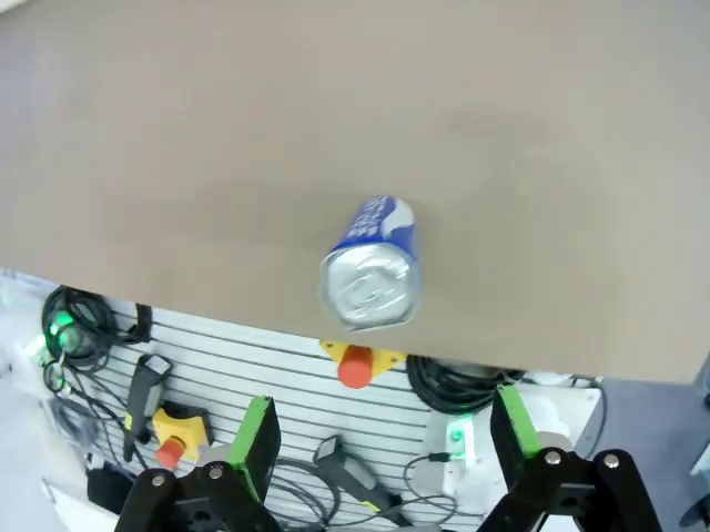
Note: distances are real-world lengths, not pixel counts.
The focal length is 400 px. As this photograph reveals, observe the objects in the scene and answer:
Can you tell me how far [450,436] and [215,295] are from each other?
0.36 m

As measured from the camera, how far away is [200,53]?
0.938 feet

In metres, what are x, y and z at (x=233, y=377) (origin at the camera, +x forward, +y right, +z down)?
(0.552, -0.179, 0.147)

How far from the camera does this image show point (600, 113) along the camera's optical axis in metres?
0.26

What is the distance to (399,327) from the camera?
1.161 feet

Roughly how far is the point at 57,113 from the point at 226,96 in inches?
8.44

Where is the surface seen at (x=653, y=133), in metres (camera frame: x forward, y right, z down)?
(0.260, 0.255, -0.123)

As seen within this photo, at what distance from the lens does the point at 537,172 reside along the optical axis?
0.29 metres

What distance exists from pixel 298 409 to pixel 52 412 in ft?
2.02

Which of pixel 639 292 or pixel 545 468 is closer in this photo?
pixel 545 468

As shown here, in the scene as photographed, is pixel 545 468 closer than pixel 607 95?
Yes

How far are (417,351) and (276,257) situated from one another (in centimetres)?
15.3

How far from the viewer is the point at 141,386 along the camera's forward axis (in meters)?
0.54

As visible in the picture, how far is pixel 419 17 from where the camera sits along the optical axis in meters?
0.26

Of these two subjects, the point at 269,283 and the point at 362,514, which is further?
the point at 362,514

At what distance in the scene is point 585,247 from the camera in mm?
306

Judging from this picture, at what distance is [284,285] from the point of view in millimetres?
353
